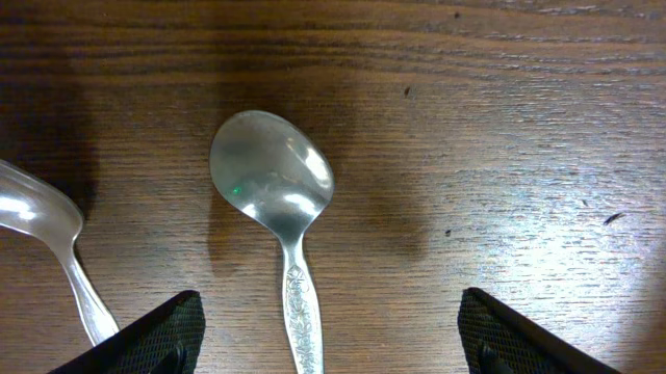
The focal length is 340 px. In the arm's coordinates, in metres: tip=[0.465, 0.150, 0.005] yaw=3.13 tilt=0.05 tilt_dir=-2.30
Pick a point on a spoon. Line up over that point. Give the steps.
Spoon: pixel (272, 172)
Going straight down, the gripper lands at: (330, 278)
Error right in the image ≈ -0.013 m
Error up in the image ≈ 0.039 m
Image right, in the arm's axes = (cos(yaw), sin(yaw)) = (cos(3.13), sin(3.13)) = (-1.000, 0.012)
Image up, in the arm's axes = (-sin(yaw), cos(yaw)) = (-0.012, -1.000)
Move = error right × image right + error up × image up = -0.013 × (-1.000, 0.012) + 0.039 × (-0.012, -1.000) = (0.013, -0.039) m
New position = tip + move = (0.465, 0.150) + (0.013, -0.039) = (0.478, 0.111) m
Distance to move = √(0.013² + (-0.039)²) = 0.041 m
Already lined up (within 0.02 m)? 0.041 ≥ 0.02, so no
